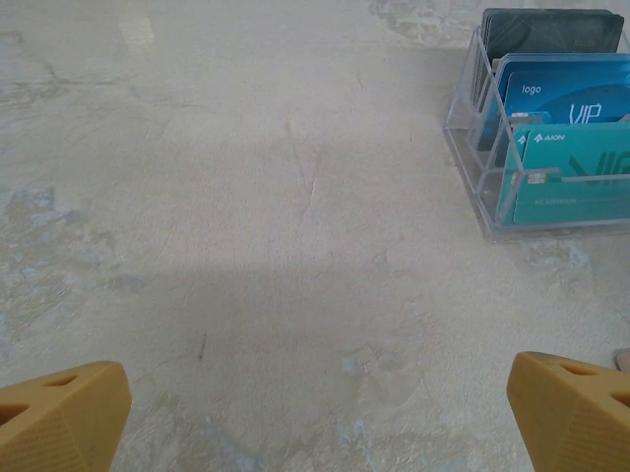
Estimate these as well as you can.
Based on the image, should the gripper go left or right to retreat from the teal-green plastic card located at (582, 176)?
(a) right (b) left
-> (b) left
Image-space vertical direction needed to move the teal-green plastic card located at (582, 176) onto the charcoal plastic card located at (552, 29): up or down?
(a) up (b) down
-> (a) up
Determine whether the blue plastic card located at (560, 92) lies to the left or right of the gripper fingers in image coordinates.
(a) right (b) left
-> (a) right
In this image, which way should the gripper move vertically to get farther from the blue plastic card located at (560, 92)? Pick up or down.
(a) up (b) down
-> (b) down
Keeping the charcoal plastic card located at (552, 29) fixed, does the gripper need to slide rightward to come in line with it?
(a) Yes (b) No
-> (a) Yes
